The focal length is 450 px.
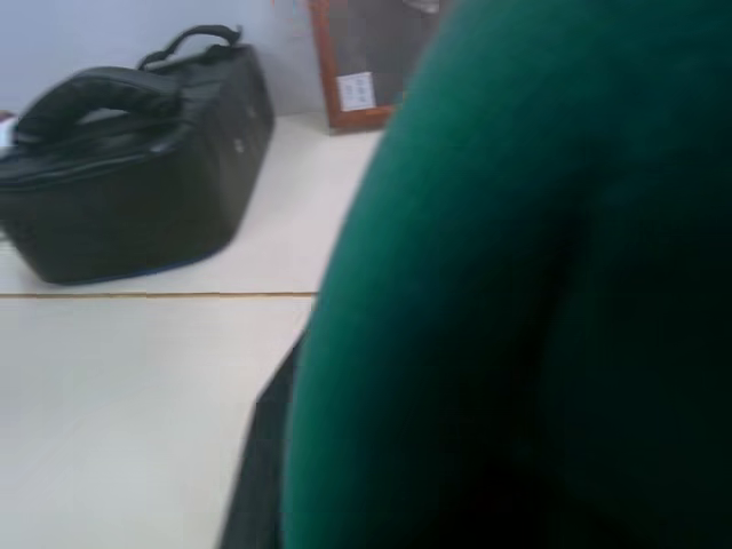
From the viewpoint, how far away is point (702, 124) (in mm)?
44

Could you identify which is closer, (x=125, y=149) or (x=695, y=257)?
(x=695, y=257)

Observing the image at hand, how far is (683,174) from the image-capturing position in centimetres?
4.7

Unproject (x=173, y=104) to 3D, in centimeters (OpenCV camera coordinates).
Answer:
(-14.8, -13.4, 35.4)

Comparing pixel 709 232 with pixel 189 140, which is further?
pixel 189 140

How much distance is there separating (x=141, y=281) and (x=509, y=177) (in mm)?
388

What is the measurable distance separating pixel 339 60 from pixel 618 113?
0.517 m

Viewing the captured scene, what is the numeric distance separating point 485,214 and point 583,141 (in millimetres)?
12

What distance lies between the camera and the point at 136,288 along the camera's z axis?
0.374 meters

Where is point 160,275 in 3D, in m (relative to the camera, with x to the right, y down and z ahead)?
(-0.169, 0.001, 0.382)

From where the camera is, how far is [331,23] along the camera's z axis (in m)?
0.491

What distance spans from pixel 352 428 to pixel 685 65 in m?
0.052

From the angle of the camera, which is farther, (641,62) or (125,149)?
(125,149)

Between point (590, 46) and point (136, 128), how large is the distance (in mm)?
390

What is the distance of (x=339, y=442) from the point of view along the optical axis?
57 millimetres

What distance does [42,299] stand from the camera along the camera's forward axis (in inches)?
15.81

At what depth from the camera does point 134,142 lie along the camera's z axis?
0.348 m

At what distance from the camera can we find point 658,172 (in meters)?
0.047

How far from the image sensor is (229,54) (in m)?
0.522

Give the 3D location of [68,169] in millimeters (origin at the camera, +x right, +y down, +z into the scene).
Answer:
(-221, -79, 338)
